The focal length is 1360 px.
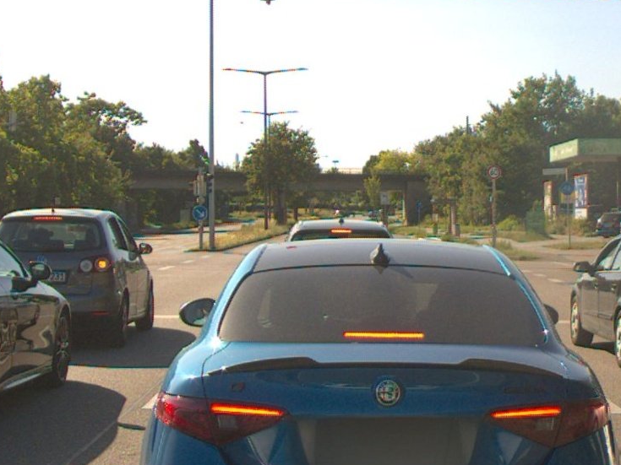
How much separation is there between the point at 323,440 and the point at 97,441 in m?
5.31

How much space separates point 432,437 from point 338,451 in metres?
0.34

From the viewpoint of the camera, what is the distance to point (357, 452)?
456 cm

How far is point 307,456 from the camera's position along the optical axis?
15.0 ft

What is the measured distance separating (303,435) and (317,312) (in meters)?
0.40

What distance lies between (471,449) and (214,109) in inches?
2266

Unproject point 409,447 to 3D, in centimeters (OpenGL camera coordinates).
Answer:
(33, -68, -453)

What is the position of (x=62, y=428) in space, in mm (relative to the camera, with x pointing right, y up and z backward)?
(-1788, -1352, -10013)

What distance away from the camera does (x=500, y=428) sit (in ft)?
15.2

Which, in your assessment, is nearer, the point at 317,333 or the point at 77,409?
the point at 317,333

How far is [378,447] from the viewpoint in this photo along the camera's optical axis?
471 cm

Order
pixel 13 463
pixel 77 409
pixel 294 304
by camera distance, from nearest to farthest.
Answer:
pixel 294 304 < pixel 13 463 < pixel 77 409

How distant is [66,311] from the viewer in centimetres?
1266

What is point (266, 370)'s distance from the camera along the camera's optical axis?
4.58 m

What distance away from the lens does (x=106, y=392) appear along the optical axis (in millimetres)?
12055

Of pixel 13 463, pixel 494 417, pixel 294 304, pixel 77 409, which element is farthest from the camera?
pixel 77 409

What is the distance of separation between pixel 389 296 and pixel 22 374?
276 inches

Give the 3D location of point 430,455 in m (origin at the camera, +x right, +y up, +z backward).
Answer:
(0.40, -0.71, -4.55)

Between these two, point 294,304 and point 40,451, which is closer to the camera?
point 294,304

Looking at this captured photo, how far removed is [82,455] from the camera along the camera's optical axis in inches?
348

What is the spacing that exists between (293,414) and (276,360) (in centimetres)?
19

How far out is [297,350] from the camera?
483cm
